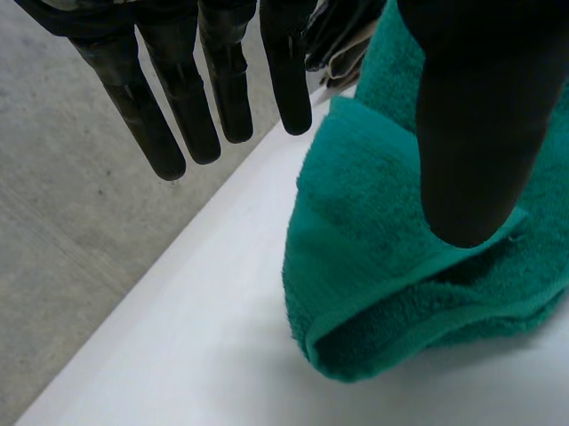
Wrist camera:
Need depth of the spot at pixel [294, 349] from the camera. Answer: 21.4 cm.
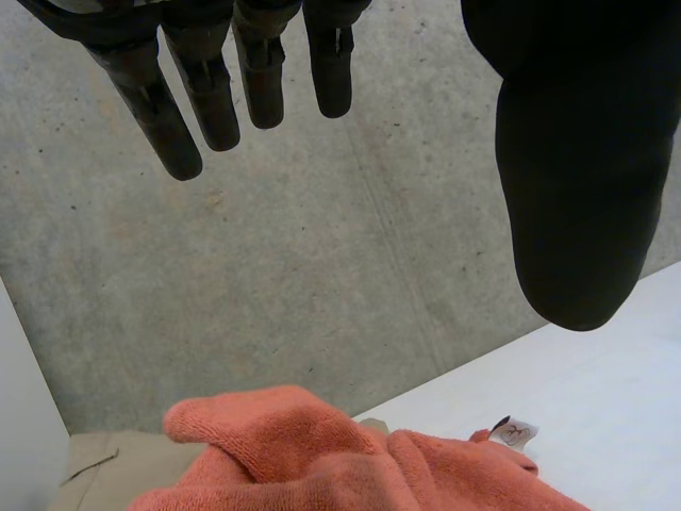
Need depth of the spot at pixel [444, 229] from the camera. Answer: 72.2 cm.
